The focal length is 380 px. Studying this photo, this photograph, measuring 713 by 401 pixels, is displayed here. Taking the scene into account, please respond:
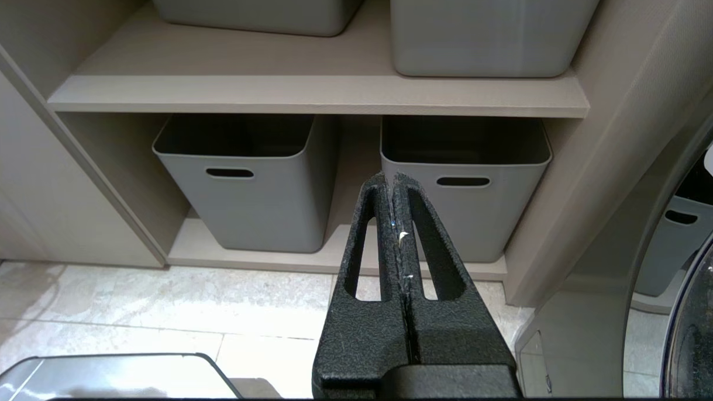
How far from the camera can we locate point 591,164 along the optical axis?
45.5 cm

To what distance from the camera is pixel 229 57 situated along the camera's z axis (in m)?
0.565

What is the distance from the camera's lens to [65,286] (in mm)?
816

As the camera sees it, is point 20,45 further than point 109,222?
No

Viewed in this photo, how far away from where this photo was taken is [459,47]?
0.453 meters

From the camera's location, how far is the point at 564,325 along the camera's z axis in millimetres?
494

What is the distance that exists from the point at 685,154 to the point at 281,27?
532 mm

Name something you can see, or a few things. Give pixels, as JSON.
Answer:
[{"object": "round appliance door", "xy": [702, 313]}]

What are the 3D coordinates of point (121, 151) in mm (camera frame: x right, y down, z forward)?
(-408, -86, 658)

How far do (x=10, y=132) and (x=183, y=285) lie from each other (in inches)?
16.00

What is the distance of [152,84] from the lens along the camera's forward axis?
53.0 centimetres

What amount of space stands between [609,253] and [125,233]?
0.781 metres

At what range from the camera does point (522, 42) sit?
1.442ft

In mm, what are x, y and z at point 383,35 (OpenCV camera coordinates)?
(41, -253, 575)

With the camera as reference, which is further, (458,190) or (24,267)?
(24,267)

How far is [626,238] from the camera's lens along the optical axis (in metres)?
0.376

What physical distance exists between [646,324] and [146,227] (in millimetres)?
778

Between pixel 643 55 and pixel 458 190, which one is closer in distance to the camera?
pixel 643 55
